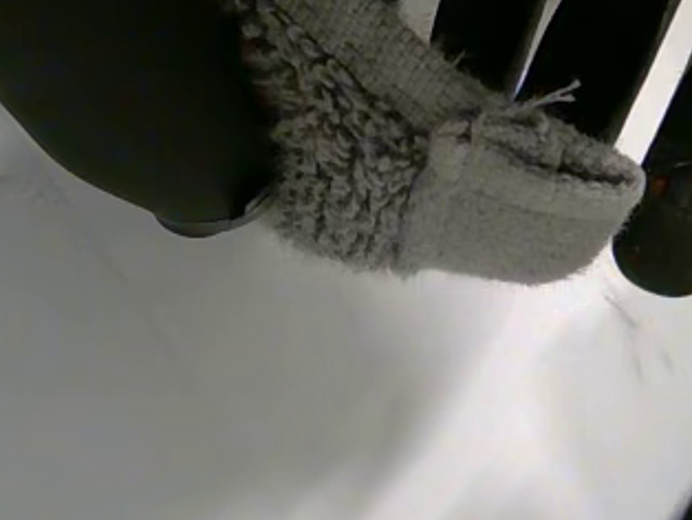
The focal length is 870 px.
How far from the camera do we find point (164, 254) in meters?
0.181

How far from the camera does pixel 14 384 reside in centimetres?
14.8

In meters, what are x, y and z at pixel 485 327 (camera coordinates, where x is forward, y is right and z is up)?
(0.235, 0.038, -0.018)

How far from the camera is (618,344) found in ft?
0.897

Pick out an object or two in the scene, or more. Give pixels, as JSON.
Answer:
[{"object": "towel", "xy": [433, 155]}]

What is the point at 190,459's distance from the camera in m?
0.161

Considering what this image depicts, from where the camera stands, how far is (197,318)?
0.178 metres

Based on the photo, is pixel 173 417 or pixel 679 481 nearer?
pixel 173 417

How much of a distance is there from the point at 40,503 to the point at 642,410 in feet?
0.614

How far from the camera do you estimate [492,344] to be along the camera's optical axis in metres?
0.234

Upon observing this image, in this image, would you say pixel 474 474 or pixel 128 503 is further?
pixel 474 474

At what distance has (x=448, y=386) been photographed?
214 millimetres

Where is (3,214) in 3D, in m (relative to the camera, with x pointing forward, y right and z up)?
(0.162, -0.062, 0.008)

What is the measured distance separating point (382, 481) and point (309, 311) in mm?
41

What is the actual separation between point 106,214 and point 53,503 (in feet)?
0.195

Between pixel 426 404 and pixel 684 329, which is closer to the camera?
pixel 426 404

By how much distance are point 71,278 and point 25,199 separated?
0.018m

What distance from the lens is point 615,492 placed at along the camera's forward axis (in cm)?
23.6
